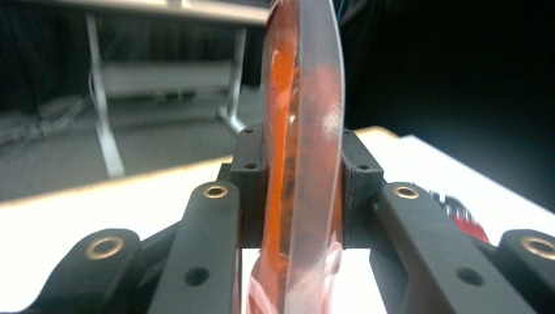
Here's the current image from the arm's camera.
Input: What's the z-distance of pixel (x=30, y=224) from the camera, in cm?
Output: 26.8 centimetres
Input: what is distance of pixel (x=487, y=134) to the camera
Answer in cm.
Output: 101.2 centimetres
Input: Is pixel (x=420, y=285) more than 9 centimetres from where the picture was taken?
Output: No
